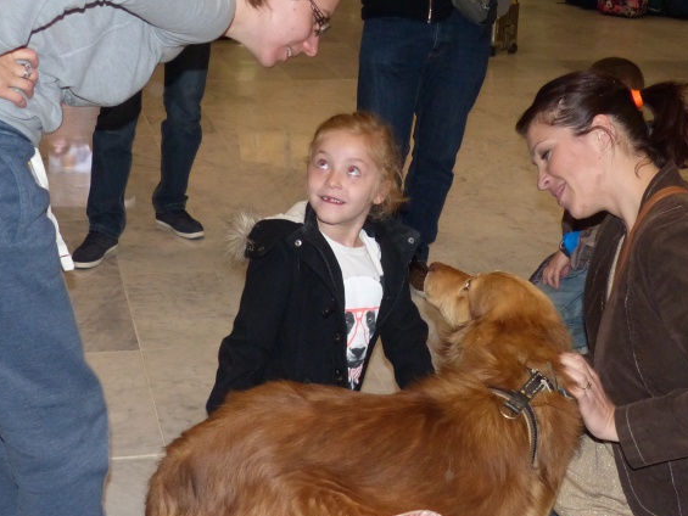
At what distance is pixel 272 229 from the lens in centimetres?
245

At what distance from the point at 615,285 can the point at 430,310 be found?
5.02 feet

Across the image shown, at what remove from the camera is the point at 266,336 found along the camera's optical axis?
244cm

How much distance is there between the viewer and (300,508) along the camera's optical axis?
189cm

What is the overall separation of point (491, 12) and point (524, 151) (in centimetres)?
230

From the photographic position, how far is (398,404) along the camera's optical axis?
2094 mm

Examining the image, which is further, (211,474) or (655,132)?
(655,132)

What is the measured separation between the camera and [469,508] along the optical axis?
2.03 m

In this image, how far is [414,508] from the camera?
76.3 inches

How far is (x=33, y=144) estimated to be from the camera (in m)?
1.81

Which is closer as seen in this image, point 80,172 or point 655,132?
point 655,132

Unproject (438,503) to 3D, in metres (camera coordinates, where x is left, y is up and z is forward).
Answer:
(-0.19, -0.49, 1.99)

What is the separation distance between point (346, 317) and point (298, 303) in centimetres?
15

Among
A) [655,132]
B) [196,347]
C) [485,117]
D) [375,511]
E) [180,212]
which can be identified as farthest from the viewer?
[485,117]

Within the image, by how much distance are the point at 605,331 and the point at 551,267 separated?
0.94m

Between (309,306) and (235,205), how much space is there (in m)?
2.78

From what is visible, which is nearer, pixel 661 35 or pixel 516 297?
pixel 516 297

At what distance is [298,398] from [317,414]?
6 centimetres

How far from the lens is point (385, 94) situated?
4.09 m

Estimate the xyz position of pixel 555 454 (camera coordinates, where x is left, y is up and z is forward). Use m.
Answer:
(-0.47, -0.43, 2.17)

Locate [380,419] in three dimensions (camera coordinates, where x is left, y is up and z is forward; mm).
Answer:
(-75, -331, 2031)

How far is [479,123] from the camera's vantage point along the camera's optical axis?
6.81 metres

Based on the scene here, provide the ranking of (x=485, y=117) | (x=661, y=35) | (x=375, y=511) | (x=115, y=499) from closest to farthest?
(x=375, y=511)
(x=115, y=499)
(x=485, y=117)
(x=661, y=35)
